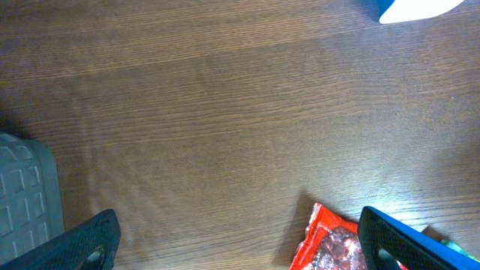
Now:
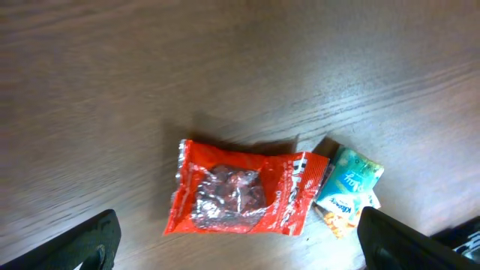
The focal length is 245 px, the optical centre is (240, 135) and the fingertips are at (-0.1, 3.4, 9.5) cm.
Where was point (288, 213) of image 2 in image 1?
out of view
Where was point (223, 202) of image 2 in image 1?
[338, 259]
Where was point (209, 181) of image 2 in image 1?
[330, 239]
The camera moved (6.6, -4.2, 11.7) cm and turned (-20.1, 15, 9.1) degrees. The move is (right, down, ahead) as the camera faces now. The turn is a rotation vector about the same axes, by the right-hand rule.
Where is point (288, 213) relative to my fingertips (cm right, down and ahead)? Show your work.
Same point in image 1: out of view, so can't triangulate
Depth: about 28.2 cm
Right of the camera = (x - centre x) * depth / focal length = (288 - 240) * 28.2 / 245 = 5.5 cm
Down from the camera = (y - centre y) * depth / focal length = (213 - 135) * 28.2 / 245 = 9.0 cm
Offset = (right, down, depth) - fingertips = (5.5, 9.0, 28.2) - (-0.1, 3.4, 9.5) = (5.6, 5.6, 18.7) cm
Would closing now pinch that exact spot? no
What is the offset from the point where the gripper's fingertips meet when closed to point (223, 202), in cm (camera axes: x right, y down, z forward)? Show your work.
Same point in image 1: (338, 259)
Lens distortion: small
With the camera's turn undone = (338, 259) rotated by (20.1, -15, -9.1) degrees = (273, 150)
Shift in y = 150 - 202 = -52 px
Pixels from centre = 150 - 135 = 15 px
Depth = (focal length * move down - pixels from centre * move ahead) / shift = (245 * (-4.2) - 15 * 11.7) / (-52) = (-1029 - 175.5) / (-52) = -1204.5 / (-52) = 23.2 cm
Right of the camera = (x - centre x) * depth / focal length = (223 - 240) * 23.2 / 245 = -1.6 cm
Down from the camera = (y - centre y) * depth / focal length = (202 - 135) * 23.2 / 245 = 6.3 cm
Offset = (right, down, depth) - fingertips = (-1.6, 6.3, 23.2) - (-0.1, 3.4, 9.5) = (-1.5, 2.9, 13.7) cm
Would closing now pinch that exact spot? no
